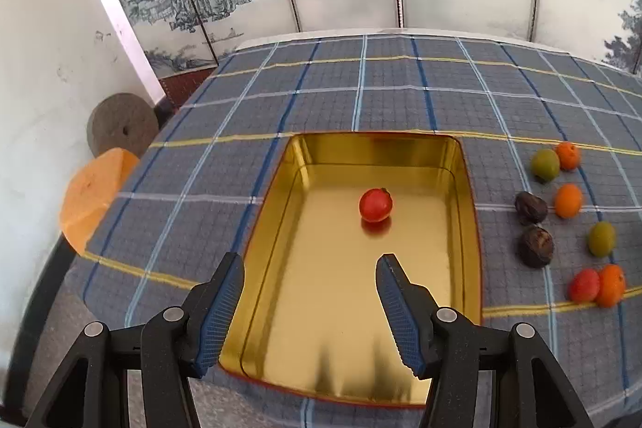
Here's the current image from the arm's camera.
How long would a straight line from the plaid cloth seen at (189, 203) to the gold tin tray seen at (311, 329) be? [inches] A rough figure will do. 8 inches
How long would a straight line from the brown fruit seen at (535, 243) to the red fruit seen at (375, 205) be? [inches] A rough figure will do. 6 inches
Can you tell whether the red fruit seen at (375, 205) is broader than 3 inches? no
what depth is the gold tin tray at
[inches] A rough figure will do. 8 inches
Which has the larger distance to the camera, the plaid cloth or the red fruit seen at (375, 205)? the plaid cloth
